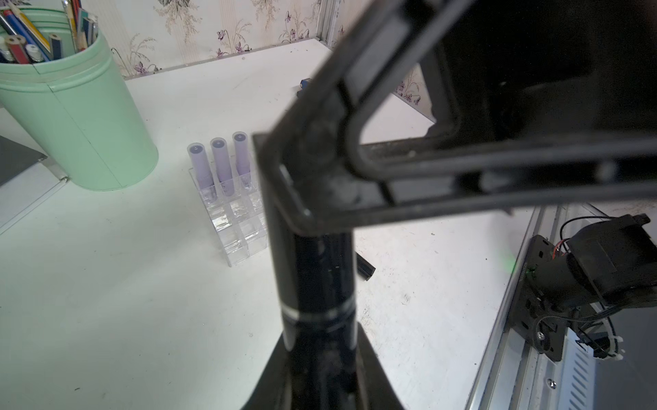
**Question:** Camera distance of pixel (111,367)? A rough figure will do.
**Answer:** 216 mm

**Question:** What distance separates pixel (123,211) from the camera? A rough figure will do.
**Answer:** 297 mm

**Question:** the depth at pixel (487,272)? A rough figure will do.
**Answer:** 365 mm

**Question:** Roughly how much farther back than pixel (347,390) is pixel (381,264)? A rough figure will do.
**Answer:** 268 mm

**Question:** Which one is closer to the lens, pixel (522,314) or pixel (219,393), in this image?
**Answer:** pixel (219,393)

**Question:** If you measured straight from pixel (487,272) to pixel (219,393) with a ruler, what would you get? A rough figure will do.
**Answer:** 394 mm

